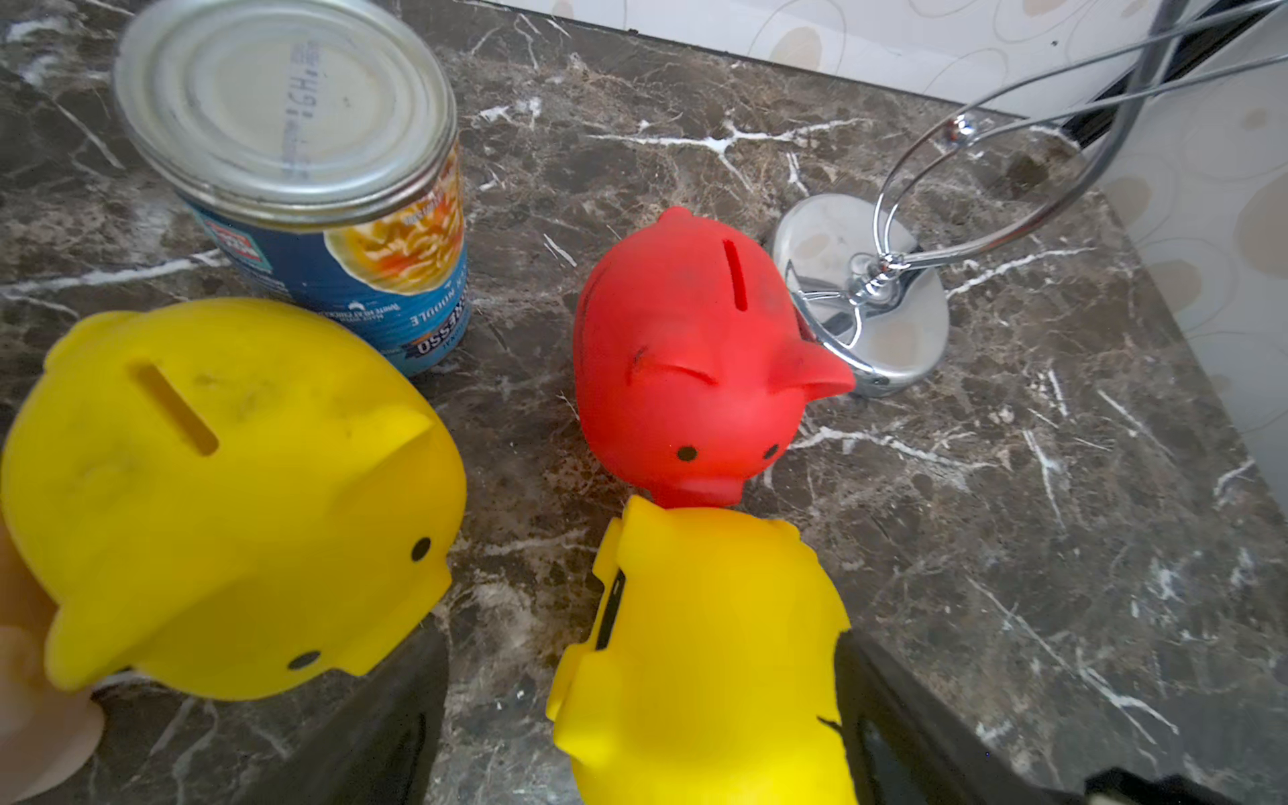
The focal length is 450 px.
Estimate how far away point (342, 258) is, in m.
0.138
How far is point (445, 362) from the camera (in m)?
0.230
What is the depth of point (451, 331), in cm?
21.8
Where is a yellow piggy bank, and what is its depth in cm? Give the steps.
Location: (235, 473)
Endpoints: (207, 300), (259, 696)
Span in the image = sqrt((259 - 207)^2 + (696 - 300)^2) = 399 px
Actual span: about 10.2 cm
Distance = focal length * actual span / span in the image = 450 * 10.2 / 399 = 11.5 cm
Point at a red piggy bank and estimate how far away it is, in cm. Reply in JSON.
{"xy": [700, 370], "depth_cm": 14.6}
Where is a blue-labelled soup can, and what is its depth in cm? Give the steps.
Location: (288, 104)
Endpoints: (219, 246), (438, 62)
Span in the image = sqrt((438 - 219)^2 + (246 - 62)^2) = 286 px
Actual span: about 8.5 cm
Distance = focal length * actual span / span in the image = 450 * 8.5 / 286 = 13.4 cm
